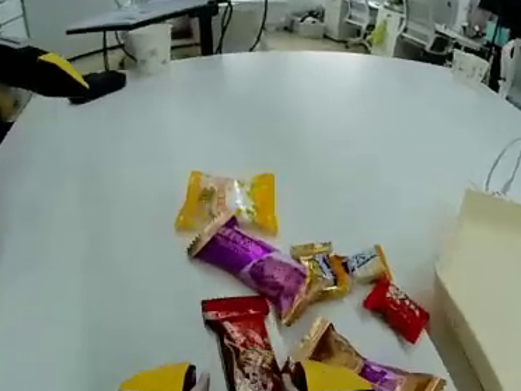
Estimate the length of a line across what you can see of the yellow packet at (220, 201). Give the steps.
Actual span: about 6.7 cm
Opposite edges: (185, 199), (274, 204)
Span in pixels = sqrt((274 - 185)^2 + (204 - 199)^2) = 89 px
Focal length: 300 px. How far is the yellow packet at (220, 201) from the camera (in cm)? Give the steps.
Depth = focal length * actual span / span in pixels = 300 * 6.7 / 89 = 22.6 cm
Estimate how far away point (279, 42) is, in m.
3.418
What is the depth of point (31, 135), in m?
0.326
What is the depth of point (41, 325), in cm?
15.5
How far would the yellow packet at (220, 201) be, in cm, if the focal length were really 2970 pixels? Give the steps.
Depth = focal length * actual span / span in pixels = 2970 * 6.7 / 89 = 223.6 cm
